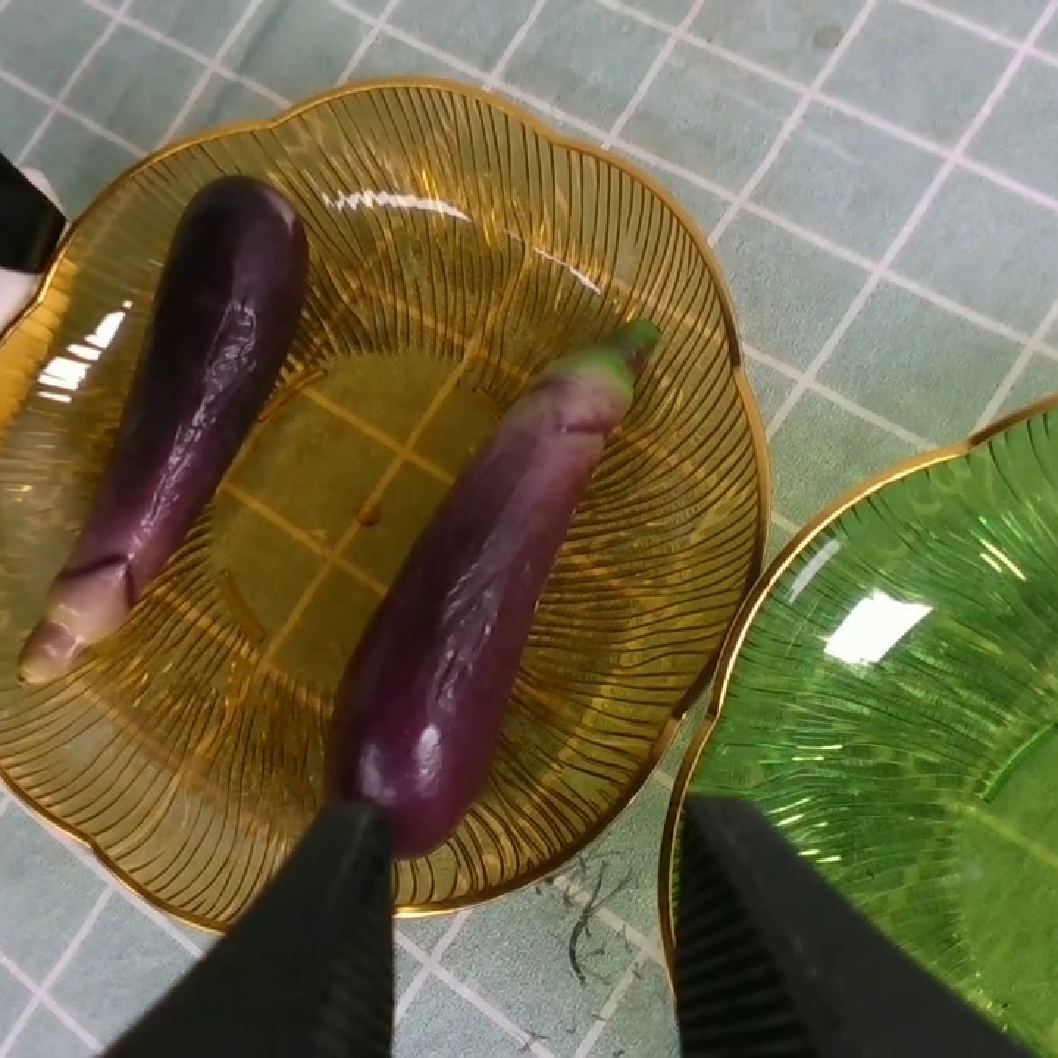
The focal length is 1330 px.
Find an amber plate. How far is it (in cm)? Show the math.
Pixel: (498, 244)
Opposite edges: (118, 875), (590, 146)
Size in pixels = √((590 − 118)² + (875 − 146)²) = 868 px
Actual size ≈ 24.4 cm
Depth = focal length × actual size / size in pixels = 1330 × 24.4 / 868 = 37.4 cm
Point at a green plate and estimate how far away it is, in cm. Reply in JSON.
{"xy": [1054, 717], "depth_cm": 34.9}
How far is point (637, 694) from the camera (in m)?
0.36
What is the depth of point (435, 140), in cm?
40.2
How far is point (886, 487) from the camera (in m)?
0.33
